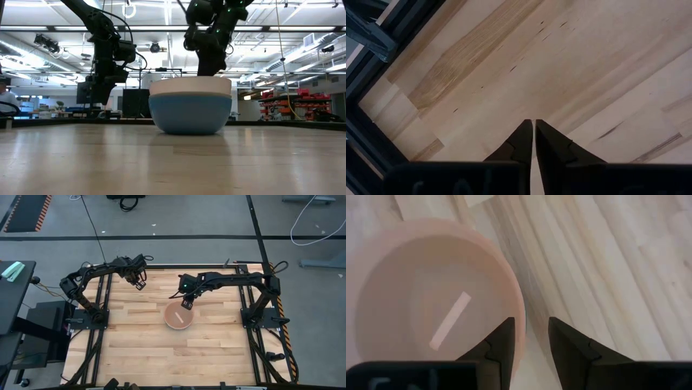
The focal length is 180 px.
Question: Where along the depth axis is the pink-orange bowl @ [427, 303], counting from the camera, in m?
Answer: 0.219 metres

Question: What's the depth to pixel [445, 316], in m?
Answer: 0.222 metres

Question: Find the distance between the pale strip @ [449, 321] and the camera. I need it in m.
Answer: 0.222 metres

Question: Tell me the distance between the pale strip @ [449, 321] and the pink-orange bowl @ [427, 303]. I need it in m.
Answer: 0.035 metres

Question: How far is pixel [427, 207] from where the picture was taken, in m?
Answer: 0.251 metres

